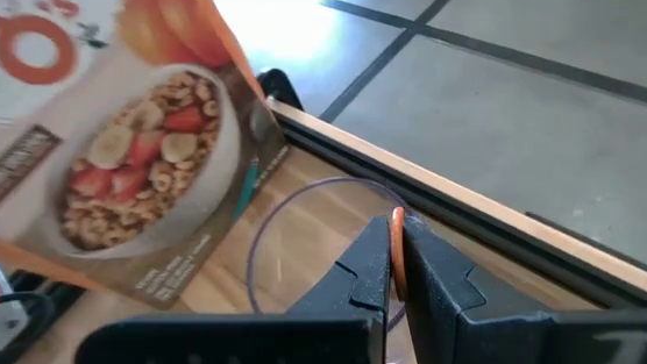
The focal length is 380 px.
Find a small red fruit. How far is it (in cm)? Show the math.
Position in the image: (185, 121)
Opposite edges: (165, 119), (204, 119)
Size in pixels = 204 - 165 = 39 px
True size ≈ 3.0 cm
Depth = focal length * true size / size in pixels = 380 * 3.0 / 39 = 29.2 cm
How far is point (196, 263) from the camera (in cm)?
34.9
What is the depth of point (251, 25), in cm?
225.3
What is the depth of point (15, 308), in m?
0.34
